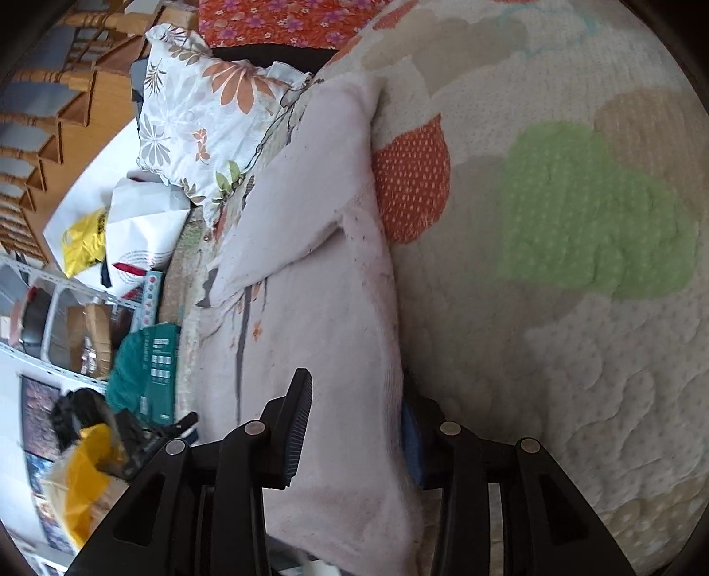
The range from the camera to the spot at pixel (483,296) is 9.9cm.
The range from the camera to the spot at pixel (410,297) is 12.9cm.
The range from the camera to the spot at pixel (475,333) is 9.8cm.
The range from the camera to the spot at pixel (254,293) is 27.8cm.
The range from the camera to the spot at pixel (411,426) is 8.2cm.
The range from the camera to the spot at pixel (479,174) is 11.0cm.
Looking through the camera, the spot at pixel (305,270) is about 20.7cm away.
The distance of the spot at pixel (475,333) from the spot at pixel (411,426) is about 4.4cm.
